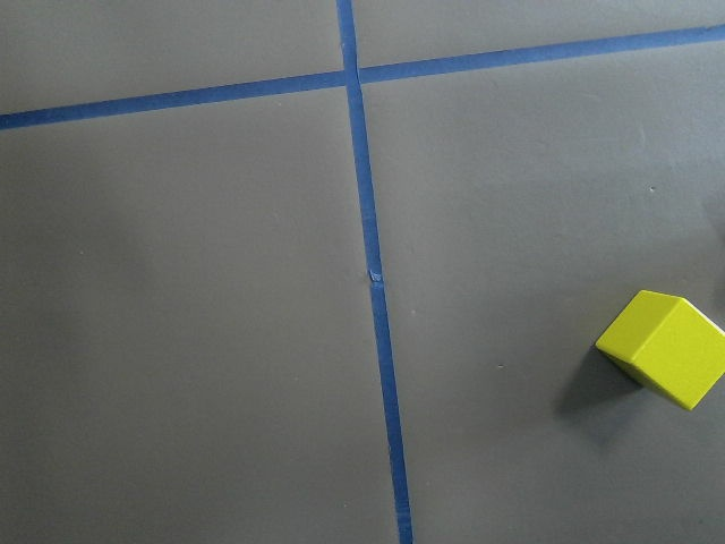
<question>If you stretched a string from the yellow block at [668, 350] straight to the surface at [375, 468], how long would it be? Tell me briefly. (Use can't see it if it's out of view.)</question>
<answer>Roughly 20.1 centimetres.</answer>
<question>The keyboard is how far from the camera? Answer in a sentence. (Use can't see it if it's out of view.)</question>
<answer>can't see it</answer>
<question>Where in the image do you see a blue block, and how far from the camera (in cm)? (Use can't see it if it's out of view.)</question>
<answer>can't see it</answer>
